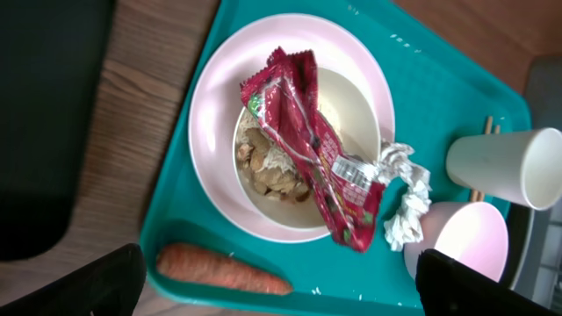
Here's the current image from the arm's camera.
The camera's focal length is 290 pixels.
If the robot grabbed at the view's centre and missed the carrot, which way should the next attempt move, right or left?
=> left
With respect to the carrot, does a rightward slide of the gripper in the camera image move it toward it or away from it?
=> away from it
